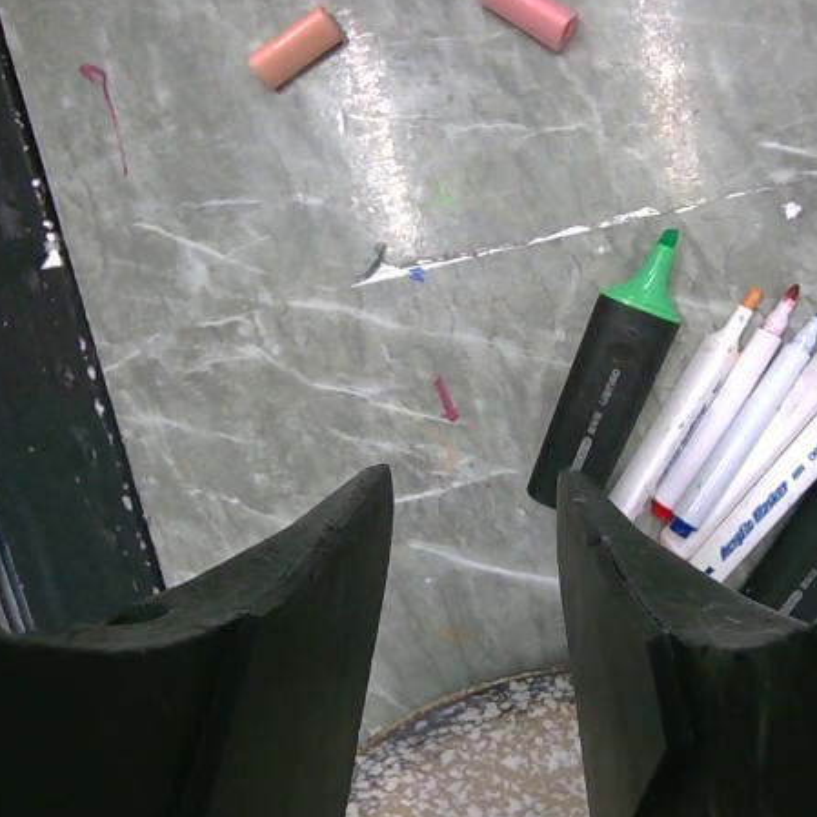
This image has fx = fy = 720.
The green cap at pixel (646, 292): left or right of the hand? right
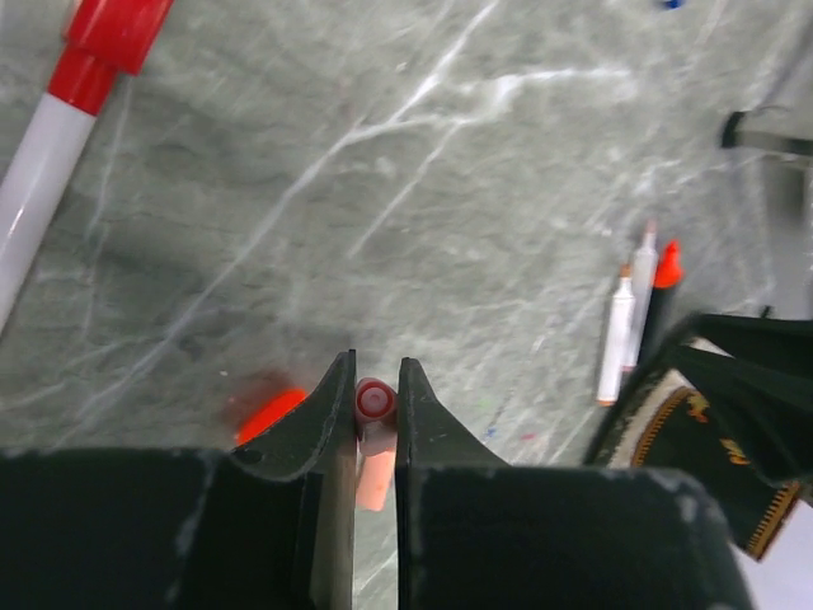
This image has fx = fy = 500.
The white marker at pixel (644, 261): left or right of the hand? right
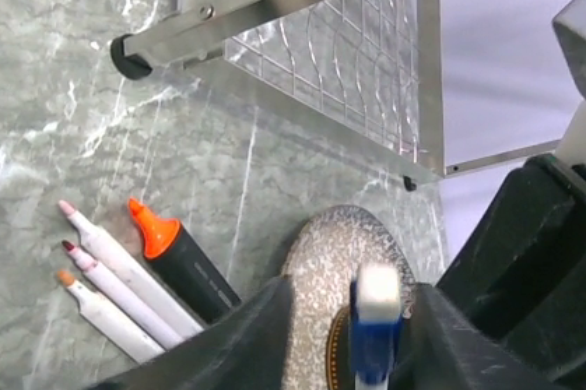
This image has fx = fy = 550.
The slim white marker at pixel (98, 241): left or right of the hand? left
